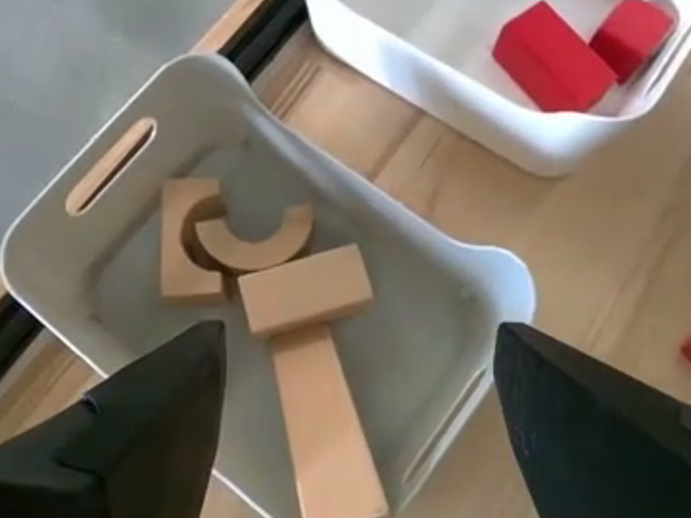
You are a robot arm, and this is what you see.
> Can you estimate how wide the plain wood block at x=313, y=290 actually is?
The width of the plain wood block at x=313, y=290 is 0.032 meters.
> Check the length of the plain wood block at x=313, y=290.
The longest visible dimension of the plain wood block at x=313, y=290 is 0.063 meters.
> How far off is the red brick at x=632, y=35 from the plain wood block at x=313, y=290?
Measured in 3D, the distance from the plain wood block at x=313, y=290 to the red brick at x=632, y=35 is 0.223 meters.
